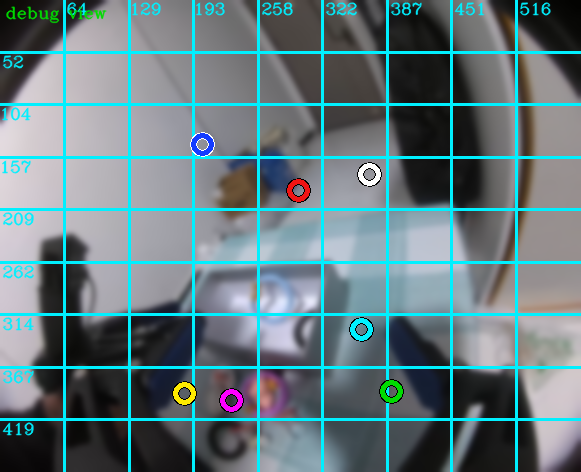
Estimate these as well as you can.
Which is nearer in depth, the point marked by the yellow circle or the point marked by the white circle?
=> point marked by the yellow circle
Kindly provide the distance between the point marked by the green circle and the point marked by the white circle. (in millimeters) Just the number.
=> 1313
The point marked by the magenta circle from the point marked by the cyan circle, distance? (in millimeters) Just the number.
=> 164
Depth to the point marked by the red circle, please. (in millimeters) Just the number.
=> 1498
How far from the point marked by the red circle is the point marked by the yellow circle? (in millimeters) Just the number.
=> 1418
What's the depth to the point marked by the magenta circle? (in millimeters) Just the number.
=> 203
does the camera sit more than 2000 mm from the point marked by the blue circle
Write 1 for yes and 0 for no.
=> 0
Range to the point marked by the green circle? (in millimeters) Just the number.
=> 149
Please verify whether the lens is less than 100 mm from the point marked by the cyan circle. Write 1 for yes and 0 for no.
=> 0
